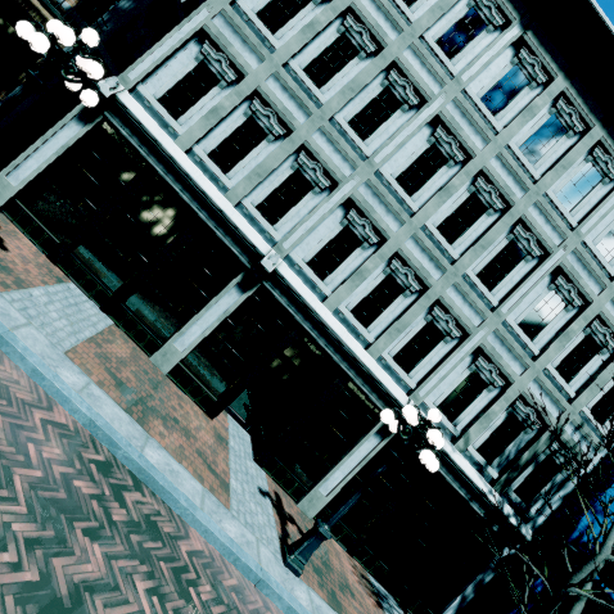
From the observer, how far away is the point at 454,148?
10125 millimetres

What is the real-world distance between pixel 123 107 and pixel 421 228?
292 inches

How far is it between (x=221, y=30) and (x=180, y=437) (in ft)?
28.4

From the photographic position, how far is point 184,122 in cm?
886

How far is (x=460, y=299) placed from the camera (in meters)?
10.6

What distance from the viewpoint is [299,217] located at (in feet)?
31.7

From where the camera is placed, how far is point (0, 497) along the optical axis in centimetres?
366

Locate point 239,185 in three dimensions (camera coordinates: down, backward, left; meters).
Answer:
(-2.79, -9.11, 1.56)

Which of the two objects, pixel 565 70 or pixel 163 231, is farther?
pixel 565 70

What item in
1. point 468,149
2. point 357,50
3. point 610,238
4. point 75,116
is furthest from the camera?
point 610,238

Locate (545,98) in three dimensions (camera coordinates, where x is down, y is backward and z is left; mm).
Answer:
(-5296, -10378, -5972)

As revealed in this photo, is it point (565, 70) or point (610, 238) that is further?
point (610, 238)

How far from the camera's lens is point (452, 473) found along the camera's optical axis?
10985mm

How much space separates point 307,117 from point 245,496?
8187mm

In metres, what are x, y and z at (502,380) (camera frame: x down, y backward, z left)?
(1.84, -11.09, -4.99)

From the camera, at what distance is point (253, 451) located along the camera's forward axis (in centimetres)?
1049

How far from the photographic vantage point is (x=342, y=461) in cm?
1040

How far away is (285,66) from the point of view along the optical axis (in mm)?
9181

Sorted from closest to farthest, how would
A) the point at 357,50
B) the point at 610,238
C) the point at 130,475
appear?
the point at 130,475 < the point at 357,50 < the point at 610,238

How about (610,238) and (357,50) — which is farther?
(610,238)

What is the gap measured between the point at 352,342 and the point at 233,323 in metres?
2.87

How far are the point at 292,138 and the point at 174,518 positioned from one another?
7.77 metres

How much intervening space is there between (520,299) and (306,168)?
6402 mm
